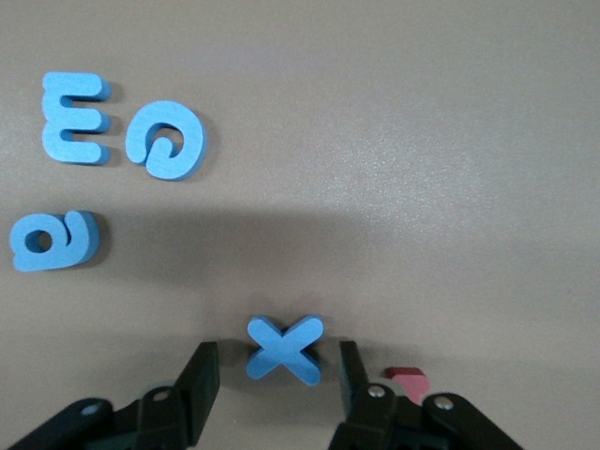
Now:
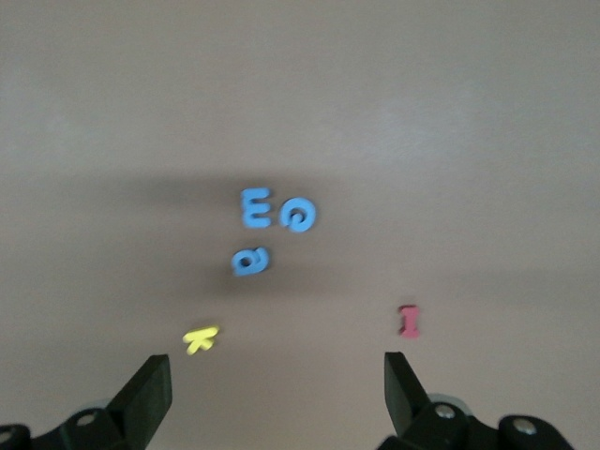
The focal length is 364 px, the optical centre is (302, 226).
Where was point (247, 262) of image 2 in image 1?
[45, 243]
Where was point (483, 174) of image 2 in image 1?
[573, 84]
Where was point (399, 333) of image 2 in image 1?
hidden
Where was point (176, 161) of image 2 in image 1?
out of view
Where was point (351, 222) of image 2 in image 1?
[282, 166]
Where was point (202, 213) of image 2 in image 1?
out of view
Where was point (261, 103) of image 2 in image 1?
out of view
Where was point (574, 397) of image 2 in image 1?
out of view
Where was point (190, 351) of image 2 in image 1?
out of view
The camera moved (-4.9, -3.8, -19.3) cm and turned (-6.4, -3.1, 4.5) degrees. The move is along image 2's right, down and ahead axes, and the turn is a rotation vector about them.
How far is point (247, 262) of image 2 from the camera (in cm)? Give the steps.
Match in image 1: (45, 243)
Lens distortion: small
Without the rotation = (45, 243) rotated by (6.4, 3.1, -4.5) degrees = (74, 221)
Parallax in x = 74 - 247 = -173 px
Pixels from centre = 74 - 302 = -228 px
Depth = (focal length * move right - pixels from centre * move ahead) / parallax = (364 * (-4.9) - (-228) * (-19.3)) / (-173) = (-1783.6 - 4400.4) / (-173) = -6184 / (-173) = 35.7 cm
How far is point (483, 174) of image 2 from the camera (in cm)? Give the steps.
Match in image 1: (573, 84)
Lens distortion: small
Without the rotation = (573, 84) rotated by (6.4, 3.1, -4.5) degrees = (607, 3)
Parallax in y = 3 - 174 = -171 px
Pixels from centre = 3 - 226 = -223 px
Depth = (focal length * move down - pixels from centre * move ahead) / parallax = (364 * (-3.8) - (-223) * (-19.3)) / (-171) = (-1383.2 - 4303.9) / (-171) = -5687.1 / (-171) = 33.3 cm
